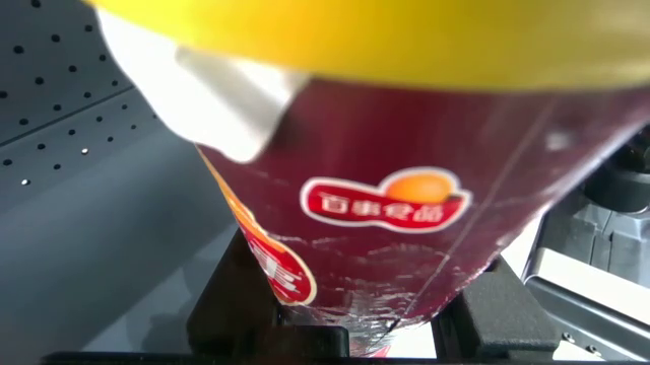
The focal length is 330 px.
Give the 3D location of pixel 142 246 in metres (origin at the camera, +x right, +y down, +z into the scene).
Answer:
(-0.141, 0.047, 0.254)

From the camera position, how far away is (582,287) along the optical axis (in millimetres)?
406

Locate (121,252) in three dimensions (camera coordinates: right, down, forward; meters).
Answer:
(-0.155, 0.050, 0.249)

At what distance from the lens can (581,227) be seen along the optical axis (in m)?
0.476

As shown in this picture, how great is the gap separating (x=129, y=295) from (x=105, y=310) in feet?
0.054

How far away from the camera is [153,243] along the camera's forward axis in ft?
0.840

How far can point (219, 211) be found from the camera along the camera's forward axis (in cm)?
28.5

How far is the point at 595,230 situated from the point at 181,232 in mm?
543

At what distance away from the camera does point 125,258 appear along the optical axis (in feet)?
0.809

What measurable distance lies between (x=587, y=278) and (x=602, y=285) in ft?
0.056

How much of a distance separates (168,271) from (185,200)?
0.067m

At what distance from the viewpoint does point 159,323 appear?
222 mm

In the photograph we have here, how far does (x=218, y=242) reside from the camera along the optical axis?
0.265 m

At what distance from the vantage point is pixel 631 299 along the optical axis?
1.304 ft

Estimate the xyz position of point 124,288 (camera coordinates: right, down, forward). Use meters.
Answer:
(-0.143, 0.072, 0.232)

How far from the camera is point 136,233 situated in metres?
0.260
